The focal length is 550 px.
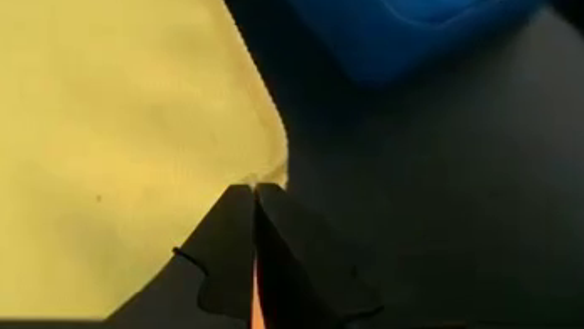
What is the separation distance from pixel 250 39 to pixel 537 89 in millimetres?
176

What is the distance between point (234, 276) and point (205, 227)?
0.65 inches

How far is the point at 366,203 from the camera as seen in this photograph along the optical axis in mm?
283

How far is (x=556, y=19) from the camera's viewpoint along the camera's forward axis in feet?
1.262

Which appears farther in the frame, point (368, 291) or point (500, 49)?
point (500, 49)

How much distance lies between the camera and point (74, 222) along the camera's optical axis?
208 mm

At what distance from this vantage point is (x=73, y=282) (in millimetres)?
201

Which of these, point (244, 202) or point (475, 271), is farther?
point (475, 271)

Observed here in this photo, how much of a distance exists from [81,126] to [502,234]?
0.701 ft

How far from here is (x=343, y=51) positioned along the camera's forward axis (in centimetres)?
30.3

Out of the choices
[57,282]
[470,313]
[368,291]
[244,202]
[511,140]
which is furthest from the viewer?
[511,140]

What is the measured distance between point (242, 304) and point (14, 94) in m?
0.198

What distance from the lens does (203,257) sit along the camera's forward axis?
0.241ft

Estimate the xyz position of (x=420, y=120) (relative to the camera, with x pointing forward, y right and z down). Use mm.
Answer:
(316, 69, -25)

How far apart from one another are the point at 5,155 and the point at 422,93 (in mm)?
226

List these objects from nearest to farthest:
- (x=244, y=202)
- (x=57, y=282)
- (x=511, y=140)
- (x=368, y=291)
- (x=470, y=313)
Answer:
(x=368, y=291) < (x=244, y=202) < (x=57, y=282) < (x=470, y=313) < (x=511, y=140)

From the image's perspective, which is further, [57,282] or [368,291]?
[57,282]

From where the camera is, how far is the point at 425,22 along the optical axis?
0.305 meters

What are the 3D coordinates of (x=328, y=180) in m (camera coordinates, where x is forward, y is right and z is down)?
(0.283, 0.017, 0.008)

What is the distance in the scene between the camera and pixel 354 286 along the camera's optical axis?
6.9 centimetres

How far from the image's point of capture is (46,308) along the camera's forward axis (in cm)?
19.6

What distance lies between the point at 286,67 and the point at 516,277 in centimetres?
15.5

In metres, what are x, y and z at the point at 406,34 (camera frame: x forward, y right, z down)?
(0.261, 0.052, -0.061)
